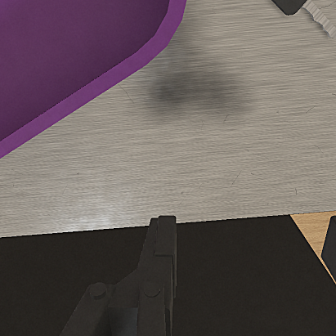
Input: Which one is closer up, the point at (261,119) or the point at (206,232)?
Output: Between the point at (206,232) and the point at (261,119), the nearer to the camera turns out to be the point at (261,119).
Input: Distance of the point at (114,216) from the lens?
Output: The z-distance from the camera to the point at (114,216) is 0.242 m.
Input: Estimate the distance that separates the point at (18,281) and the point at (323,128).
Output: Measured in 3D, the distance from the point at (18,281) to the point at (323,128) is 0.720 m.
Input: Can you measure the point at (287,94) to the point at (206,232)?
Output: The vector from the point at (287,94) to the point at (206,232) has a length of 0.620 m.
Input: Which is the closer of the two, the point at (287,94) or the point at (18,281)?
Output: Of the point at (18,281) and the point at (287,94), the one nearer the lens is the point at (287,94).
